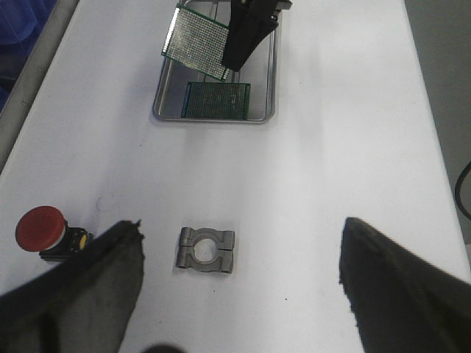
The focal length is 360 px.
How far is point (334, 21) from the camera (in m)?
0.487
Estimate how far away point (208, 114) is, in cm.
41.4
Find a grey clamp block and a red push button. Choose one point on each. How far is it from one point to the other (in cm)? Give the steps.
Grey clamp block: at (207, 249), depth ≈ 33.9 cm
Red push button: at (41, 232), depth ≈ 27.8 cm
Gap across the image ≈ 12.4 cm
Depth gap = 33.9 − 27.8 = 6.1 cm
Distance = √(gap across the image² + depth gap²) = √(12.4² + 6.1²) = 13.8 cm
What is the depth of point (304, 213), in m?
0.358
